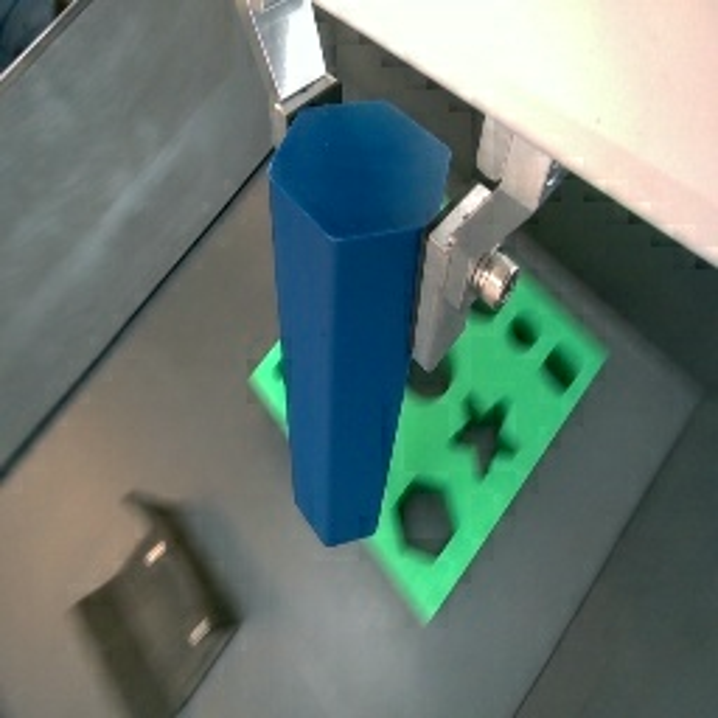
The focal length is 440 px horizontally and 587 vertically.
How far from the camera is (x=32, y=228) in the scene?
466mm

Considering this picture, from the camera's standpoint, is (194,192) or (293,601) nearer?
(293,601)

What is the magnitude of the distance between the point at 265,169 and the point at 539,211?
0.325 meters

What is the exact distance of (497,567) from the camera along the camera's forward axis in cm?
39.5

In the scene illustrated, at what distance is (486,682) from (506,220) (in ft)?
1.201

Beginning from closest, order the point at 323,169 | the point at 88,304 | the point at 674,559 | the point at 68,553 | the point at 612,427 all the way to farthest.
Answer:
the point at 323,169 → the point at 674,559 → the point at 612,427 → the point at 68,553 → the point at 88,304

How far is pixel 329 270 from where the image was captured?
0.371ft

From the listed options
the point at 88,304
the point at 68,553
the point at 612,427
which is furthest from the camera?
the point at 88,304

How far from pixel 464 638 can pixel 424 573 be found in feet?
0.236

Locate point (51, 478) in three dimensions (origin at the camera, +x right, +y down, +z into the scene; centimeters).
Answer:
(-33.3, 10.0, 48.3)

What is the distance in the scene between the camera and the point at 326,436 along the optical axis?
15.9 centimetres

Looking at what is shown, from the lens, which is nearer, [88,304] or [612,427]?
[612,427]

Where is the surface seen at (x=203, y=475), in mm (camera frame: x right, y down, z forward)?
(-155, 92, 459)

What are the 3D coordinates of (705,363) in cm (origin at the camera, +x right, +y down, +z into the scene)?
(31.8, 0.3, 38.9)

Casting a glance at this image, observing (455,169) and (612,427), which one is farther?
(455,169)

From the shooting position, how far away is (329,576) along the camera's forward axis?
16.31 inches

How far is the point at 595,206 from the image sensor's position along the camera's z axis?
39.6 cm

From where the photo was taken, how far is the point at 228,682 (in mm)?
402

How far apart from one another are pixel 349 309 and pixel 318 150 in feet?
0.114

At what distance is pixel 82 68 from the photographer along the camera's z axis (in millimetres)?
464

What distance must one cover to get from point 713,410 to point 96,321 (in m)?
0.634

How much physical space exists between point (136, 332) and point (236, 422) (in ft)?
0.522

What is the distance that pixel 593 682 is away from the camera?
0.334 metres
